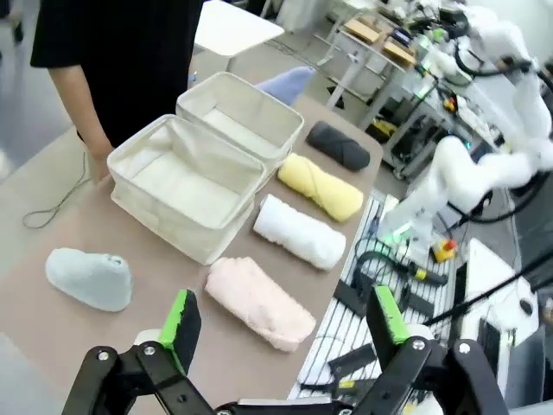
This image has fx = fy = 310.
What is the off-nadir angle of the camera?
40°

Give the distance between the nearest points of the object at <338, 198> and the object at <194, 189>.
10.6 cm

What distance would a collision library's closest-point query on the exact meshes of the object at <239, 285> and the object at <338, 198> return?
26.4 cm

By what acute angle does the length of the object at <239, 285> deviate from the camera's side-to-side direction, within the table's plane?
36°

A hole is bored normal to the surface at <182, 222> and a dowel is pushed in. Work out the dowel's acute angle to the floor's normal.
87°

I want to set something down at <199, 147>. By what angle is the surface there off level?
68°

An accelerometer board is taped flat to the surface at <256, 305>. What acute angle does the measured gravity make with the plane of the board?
77°

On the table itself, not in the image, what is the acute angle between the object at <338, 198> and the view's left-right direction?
30°

